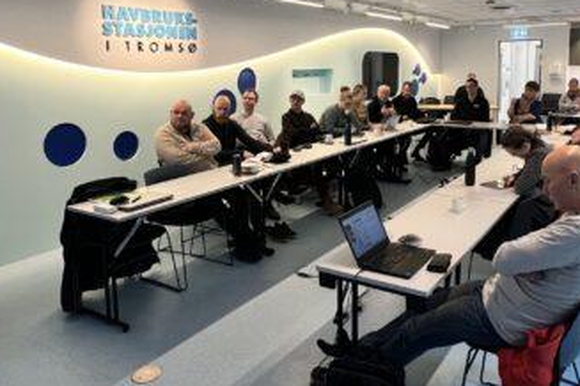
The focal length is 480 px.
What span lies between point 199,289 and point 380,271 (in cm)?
215

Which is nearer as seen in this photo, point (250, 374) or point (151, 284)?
point (250, 374)

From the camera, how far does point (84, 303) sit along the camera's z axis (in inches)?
158

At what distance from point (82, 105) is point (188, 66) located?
4.67 feet

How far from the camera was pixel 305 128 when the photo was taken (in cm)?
624

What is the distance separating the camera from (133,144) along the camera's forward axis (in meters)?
5.73

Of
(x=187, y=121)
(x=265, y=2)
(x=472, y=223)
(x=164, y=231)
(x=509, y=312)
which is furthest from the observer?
(x=265, y=2)

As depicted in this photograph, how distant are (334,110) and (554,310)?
529 cm

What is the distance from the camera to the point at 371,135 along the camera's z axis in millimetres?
6526

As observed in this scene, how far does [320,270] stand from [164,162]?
268 cm

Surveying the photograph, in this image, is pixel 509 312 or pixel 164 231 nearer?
pixel 509 312

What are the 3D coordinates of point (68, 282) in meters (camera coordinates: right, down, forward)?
(-1.54, 0.60, 3.77)

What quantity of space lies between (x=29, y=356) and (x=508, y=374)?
2.87m

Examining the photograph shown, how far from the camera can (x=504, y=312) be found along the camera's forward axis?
202 centimetres

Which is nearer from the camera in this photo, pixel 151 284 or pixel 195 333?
pixel 195 333

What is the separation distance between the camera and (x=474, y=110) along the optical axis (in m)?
7.85

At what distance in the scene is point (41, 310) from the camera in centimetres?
397

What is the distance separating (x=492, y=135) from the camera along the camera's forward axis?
24.0ft

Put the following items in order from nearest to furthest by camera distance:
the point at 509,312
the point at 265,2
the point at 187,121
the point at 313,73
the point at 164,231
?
the point at 509,312 < the point at 164,231 < the point at 187,121 < the point at 265,2 < the point at 313,73

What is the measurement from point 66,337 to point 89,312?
0.93 feet

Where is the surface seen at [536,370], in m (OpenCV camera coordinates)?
(0.96, 0.67, 1.85)

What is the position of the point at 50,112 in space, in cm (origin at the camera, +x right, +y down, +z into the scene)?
(-229, -83, 496)

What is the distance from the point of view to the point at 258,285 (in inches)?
162
